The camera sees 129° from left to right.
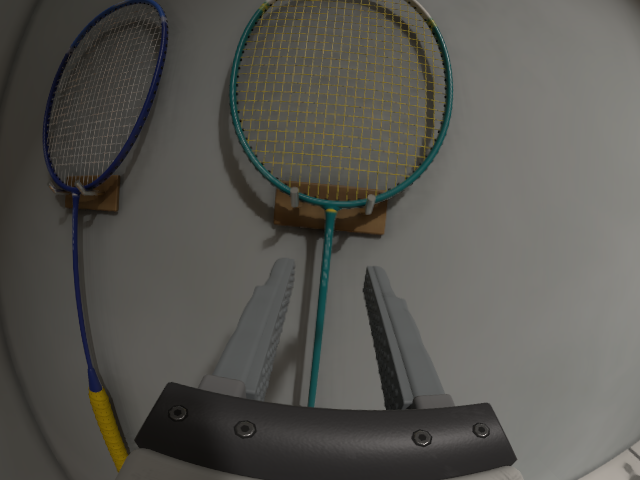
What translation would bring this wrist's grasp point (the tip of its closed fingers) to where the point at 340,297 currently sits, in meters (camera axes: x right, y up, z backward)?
(0.013, -0.033, -0.096)

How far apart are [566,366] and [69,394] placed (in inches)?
30.83

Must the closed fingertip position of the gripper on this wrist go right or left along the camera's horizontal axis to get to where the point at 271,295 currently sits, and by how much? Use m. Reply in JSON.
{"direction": "left", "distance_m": 0.027}

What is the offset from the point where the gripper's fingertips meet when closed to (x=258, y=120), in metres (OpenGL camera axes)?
(-0.057, 0.121, -0.054)

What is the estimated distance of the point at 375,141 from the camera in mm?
245

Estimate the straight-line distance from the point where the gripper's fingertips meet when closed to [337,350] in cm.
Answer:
13.6

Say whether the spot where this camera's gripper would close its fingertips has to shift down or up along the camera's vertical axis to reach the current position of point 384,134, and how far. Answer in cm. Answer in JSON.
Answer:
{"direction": "up", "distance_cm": 11.7}

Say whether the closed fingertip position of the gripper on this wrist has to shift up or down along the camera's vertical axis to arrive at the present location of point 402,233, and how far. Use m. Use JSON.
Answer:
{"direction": "up", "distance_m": 0.027}

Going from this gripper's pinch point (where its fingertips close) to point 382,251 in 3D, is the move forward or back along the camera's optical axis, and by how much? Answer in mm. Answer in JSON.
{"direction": "forward", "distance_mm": 90}

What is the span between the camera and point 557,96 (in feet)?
0.752

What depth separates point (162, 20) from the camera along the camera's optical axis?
0.206m

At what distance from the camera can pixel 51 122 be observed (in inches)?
9.71

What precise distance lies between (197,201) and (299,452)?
252 mm

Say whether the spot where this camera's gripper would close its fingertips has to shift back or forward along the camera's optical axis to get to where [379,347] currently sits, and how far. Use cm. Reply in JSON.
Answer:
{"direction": "back", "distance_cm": 6.0}

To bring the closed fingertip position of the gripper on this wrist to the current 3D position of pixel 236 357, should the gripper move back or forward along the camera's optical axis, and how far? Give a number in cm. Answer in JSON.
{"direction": "back", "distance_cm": 8.6}

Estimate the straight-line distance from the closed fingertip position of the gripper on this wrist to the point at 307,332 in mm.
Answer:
123

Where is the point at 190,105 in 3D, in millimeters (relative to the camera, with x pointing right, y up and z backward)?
(-130, 135, -244)

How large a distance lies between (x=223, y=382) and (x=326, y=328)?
207 millimetres

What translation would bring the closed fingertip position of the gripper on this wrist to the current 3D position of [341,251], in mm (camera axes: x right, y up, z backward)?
(14, 10, -90)

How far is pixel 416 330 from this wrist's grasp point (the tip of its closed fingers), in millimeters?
73
